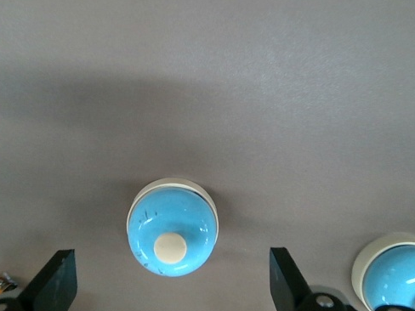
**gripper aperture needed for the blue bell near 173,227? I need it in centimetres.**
6.1

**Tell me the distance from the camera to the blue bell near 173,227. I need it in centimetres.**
20.3

